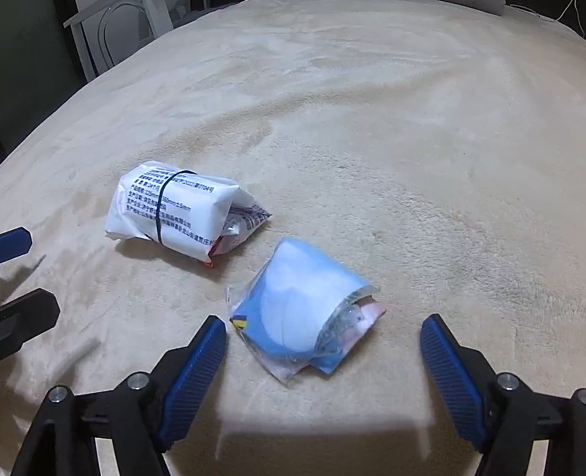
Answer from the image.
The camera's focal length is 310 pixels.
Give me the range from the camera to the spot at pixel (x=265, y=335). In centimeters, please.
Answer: 10.3 cm.
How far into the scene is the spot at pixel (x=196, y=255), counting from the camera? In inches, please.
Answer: 5.1 in.
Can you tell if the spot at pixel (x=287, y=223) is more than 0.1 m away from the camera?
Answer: Yes.
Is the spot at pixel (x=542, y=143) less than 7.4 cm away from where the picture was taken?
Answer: No.
